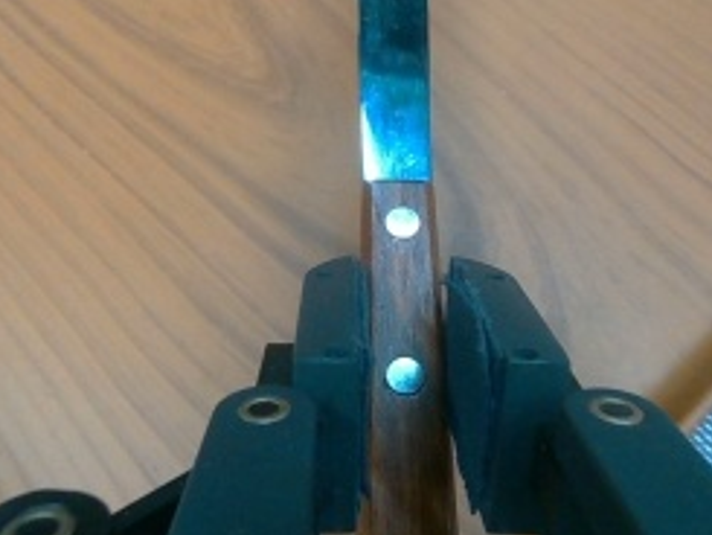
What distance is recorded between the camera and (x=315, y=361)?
77 mm

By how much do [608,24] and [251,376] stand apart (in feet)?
0.445

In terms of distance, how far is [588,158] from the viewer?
161 millimetres

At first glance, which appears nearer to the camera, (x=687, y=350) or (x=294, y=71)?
(x=687, y=350)

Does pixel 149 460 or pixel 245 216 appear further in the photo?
pixel 245 216

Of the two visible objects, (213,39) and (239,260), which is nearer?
(239,260)

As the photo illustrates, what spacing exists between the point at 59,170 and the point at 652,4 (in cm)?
16.6

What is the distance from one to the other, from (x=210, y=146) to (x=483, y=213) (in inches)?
2.78

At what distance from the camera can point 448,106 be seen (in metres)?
0.167

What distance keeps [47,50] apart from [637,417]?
0.173m

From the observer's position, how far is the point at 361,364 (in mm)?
78

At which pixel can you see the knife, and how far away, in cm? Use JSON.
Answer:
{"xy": [396, 309], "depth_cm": 10.0}

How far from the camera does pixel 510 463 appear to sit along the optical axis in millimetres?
78

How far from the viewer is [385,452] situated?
9.0 cm

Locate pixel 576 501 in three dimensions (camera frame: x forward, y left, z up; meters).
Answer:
(0.069, -0.025, -0.026)

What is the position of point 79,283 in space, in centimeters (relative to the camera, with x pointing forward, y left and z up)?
(14.8, 6.5, -0.4)

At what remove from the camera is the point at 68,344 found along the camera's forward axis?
142 mm

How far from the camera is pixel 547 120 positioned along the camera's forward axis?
165 mm
